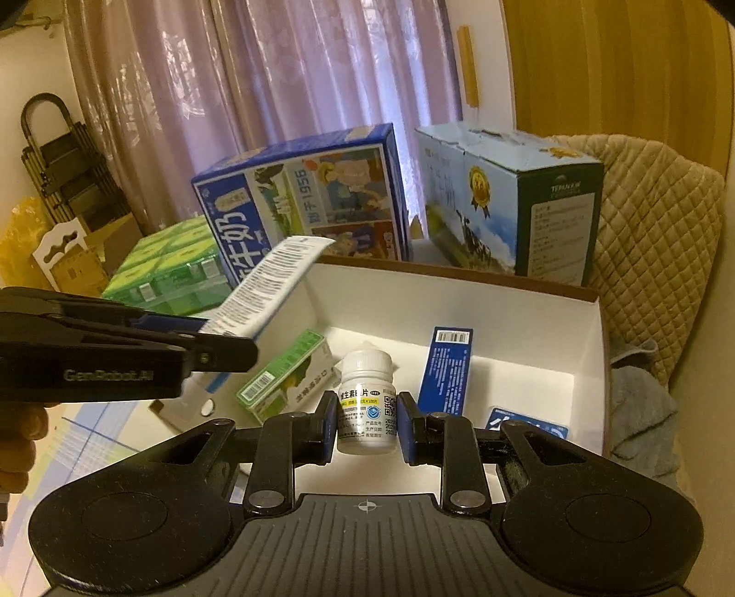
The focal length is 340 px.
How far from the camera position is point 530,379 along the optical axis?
34.1cm

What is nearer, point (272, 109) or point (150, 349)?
point (150, 349)

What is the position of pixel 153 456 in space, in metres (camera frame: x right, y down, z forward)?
(-0.051, 0.033, 0.066)

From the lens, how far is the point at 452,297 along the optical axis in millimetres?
340

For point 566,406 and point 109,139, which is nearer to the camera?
point 566,406

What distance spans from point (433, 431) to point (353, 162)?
349mm

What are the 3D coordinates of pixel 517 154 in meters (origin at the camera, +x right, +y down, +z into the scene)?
(0.156, -0.169, 0.303)

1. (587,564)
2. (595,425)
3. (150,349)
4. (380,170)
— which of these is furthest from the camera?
(380,170)

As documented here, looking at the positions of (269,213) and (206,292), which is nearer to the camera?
(269,213)

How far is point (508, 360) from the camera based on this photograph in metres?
0.363

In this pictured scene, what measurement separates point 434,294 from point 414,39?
1.179m

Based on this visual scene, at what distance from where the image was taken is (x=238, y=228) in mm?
461

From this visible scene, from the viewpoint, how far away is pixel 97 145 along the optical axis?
4.324 feet

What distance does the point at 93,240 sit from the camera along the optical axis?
101.1 cm

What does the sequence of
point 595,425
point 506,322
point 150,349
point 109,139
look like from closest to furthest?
point 150,349
point 595,425
point 506,322
point 109,139

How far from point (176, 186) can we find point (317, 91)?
864 mm

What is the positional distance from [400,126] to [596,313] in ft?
3.780

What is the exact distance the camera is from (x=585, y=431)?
224 mm

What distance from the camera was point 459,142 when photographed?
14.61 inches

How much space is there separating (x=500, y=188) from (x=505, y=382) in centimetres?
20.3

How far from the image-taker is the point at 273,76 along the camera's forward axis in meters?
1.077

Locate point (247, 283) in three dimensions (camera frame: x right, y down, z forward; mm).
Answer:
(-76, -22, 210)

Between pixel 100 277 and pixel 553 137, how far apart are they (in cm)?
135.5
